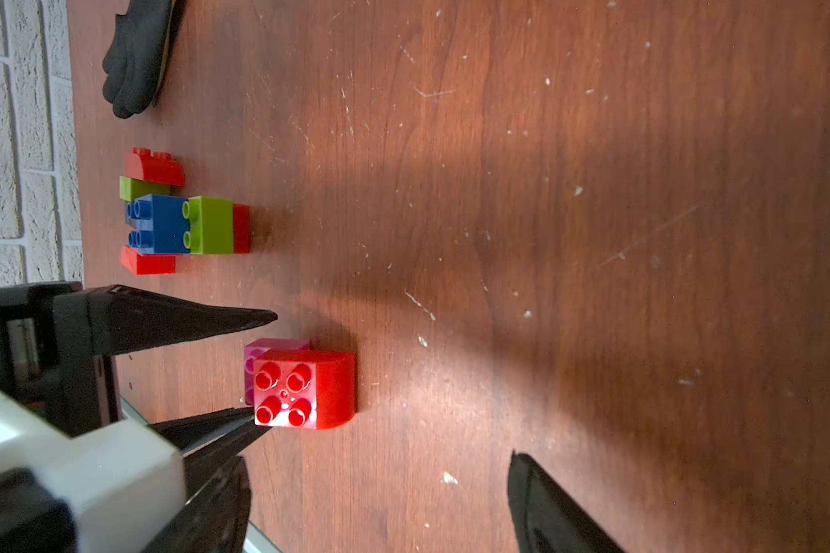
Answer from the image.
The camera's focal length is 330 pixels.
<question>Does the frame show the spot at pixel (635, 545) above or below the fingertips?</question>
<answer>Below</answer>
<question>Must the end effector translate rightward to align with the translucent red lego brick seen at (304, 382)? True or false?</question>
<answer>False</answer>
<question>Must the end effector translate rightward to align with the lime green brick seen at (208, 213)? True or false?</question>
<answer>False</answer>
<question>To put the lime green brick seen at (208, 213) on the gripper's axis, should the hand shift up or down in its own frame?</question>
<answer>up</answer>
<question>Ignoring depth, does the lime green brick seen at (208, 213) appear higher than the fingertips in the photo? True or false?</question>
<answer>True</answer>
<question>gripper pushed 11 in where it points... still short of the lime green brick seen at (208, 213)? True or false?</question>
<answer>False</answer>
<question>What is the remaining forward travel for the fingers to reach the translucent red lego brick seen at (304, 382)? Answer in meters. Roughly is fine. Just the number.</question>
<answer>0.05</answer>
